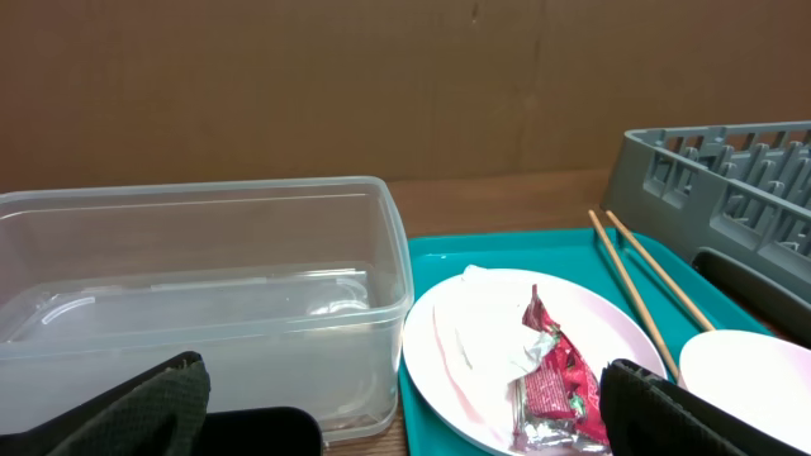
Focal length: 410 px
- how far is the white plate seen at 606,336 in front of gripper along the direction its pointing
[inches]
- Around 7.4 in.
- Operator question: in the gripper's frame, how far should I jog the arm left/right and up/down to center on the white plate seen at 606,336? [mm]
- 161 mm to the right, then 150 mm down.
